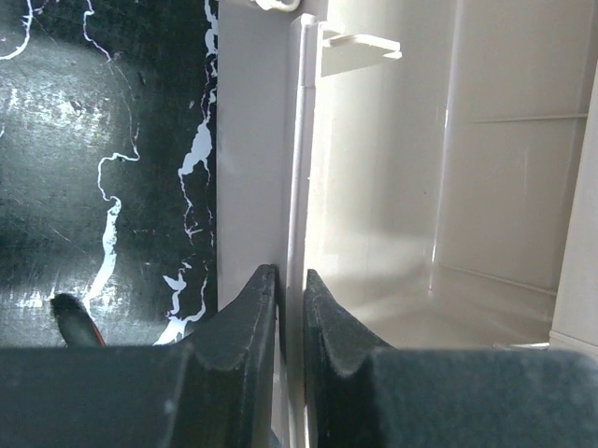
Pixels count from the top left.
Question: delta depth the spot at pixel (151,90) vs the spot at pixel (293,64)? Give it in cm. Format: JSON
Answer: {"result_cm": 6.6}

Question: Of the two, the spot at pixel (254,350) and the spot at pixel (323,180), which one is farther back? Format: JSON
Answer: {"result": "spot at pixel (323,180)"}

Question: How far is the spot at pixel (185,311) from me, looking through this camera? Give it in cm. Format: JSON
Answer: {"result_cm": 21.5}

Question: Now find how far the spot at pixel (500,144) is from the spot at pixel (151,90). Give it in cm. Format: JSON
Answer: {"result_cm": 21.3}

